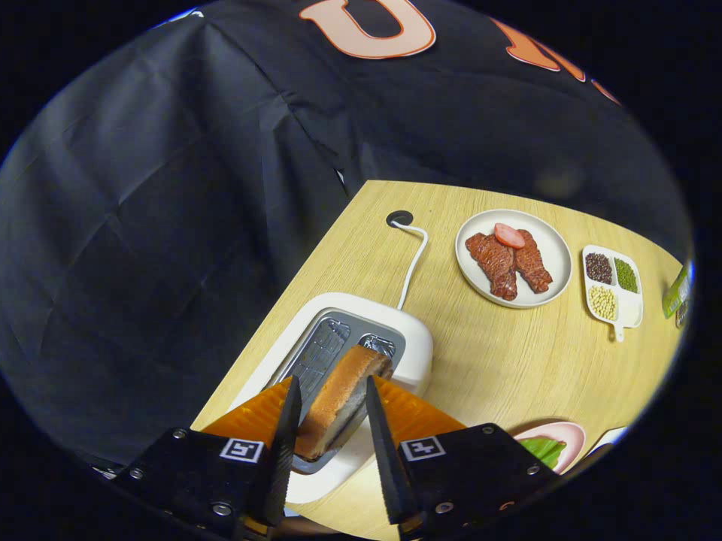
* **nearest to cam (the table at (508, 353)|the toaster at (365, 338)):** toaster
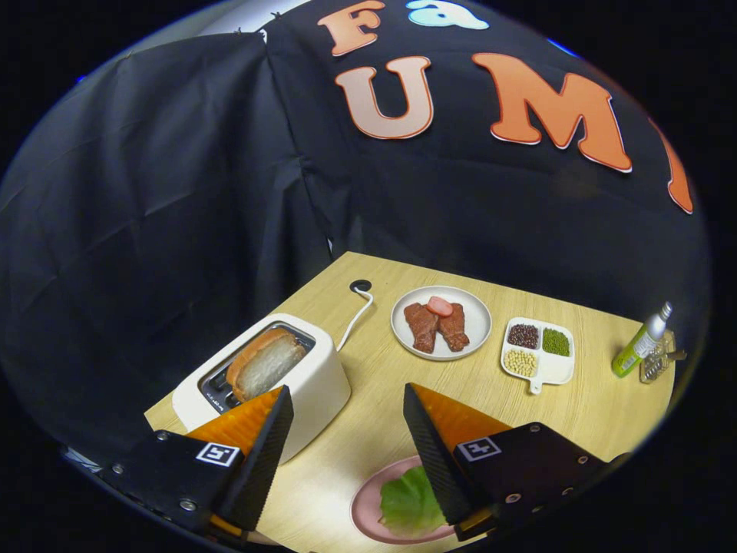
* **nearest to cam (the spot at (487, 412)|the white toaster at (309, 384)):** white toaster at (309, 384)
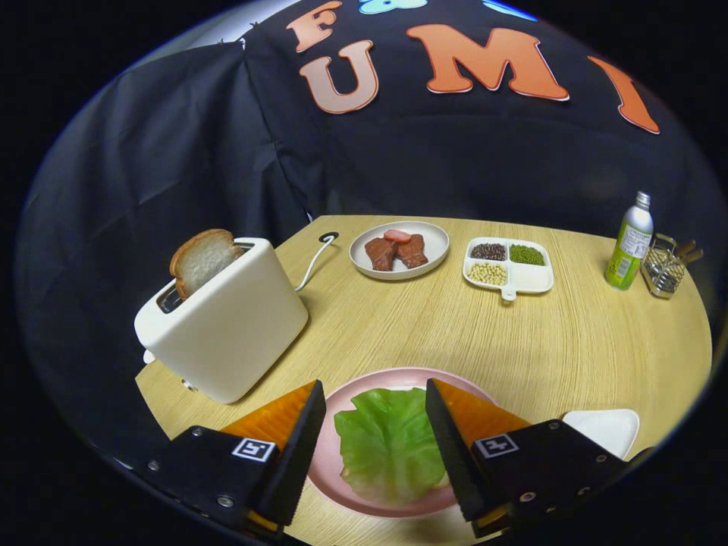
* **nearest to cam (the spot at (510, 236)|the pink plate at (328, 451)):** pink plate at (328, 451)
